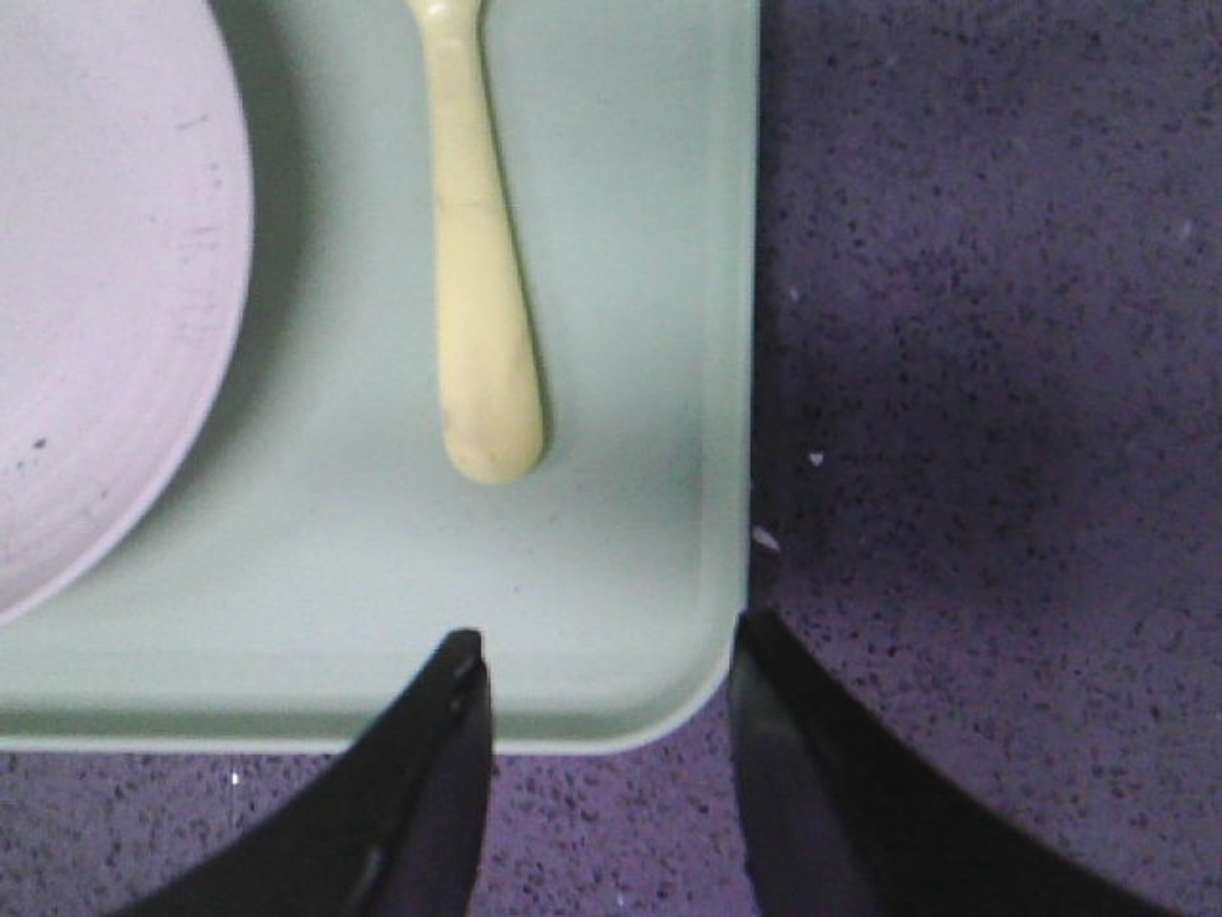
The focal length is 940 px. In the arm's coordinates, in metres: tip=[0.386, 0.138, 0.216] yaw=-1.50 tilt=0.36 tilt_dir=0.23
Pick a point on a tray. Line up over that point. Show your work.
Tray: at (316, 545)
Going straight down, the gripper lands at: (651, 574)
Offset right in the picture ≈ -0.077 m
Offset up in the picture ≈ 0.008 m
Picture right, in the arm's axes = (cos(yaw), sin(yaw)) = (cos(-1.50), sin(-1.50)) = (0.071, -0.997)
Picture up, in the arm's axes = (-sin(yaw), cos(yaw)) = (0.997, 0.071)
Move = offset right * picture right + offset up * picture up = -0.077 * (0.071, -0.997) + 0.008 * (0.997, 0.071) = (0.003, 0.077) m
Goal = tip + move = (0.386, 0.138) + (0.003, 0.077) = (0.389, 0.215) m
Length of the move = sqrt(0.003^2 + 0.077^2) = 0.077 m
Already lined up (within 0.02 m)? 0.077 >= 0.02, so no
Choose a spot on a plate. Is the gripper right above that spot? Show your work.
Plate: at (125, 167)
Going straight down, the gripper lands at: (651, 574)
Offset right in the picture ≈ -0.115 m
Offset up in the picture ≈ 0.095 m
Picture right, in the arm's axes = (cos(yaw), sin(yaw)) = (cos(-1.50), sin(-1.50)) = (0.071, -0.997)
Picture up, in the arm's axes = (-sin(yaw), cos(yaw)) = (0.997, 0.071)
Move = offset right * picture right + offset up * picture up = -0.115 * (0.071, -0.997) + 0.095 * (0.997, 0.071) = (0.087, 0.121) m
Goal = tip + move = (0.386, 0.138) + (0.087, 0.121) = (0.473, 0.259) m
Length of the move = sqrt(0.087^2 + 0.121^2) = 0.149 m
Lined up (within 0.02 m)? 0.149 >= 0.02, so no
